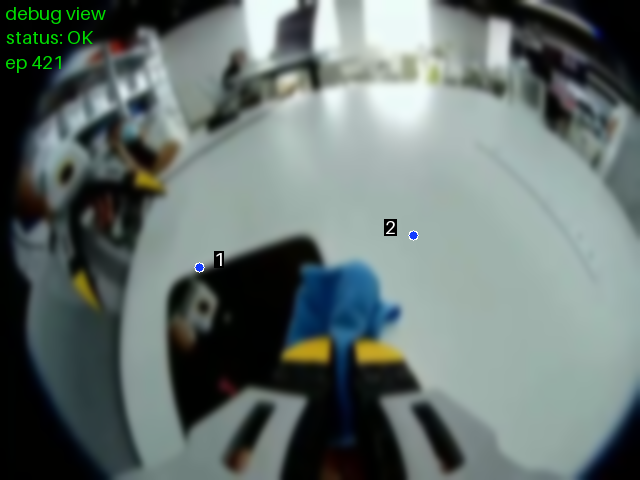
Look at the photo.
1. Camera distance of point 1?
Somewhere near 180 millimeters.
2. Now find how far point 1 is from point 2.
About 206 millimeters, straight-line.
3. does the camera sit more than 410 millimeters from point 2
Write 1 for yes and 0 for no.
0
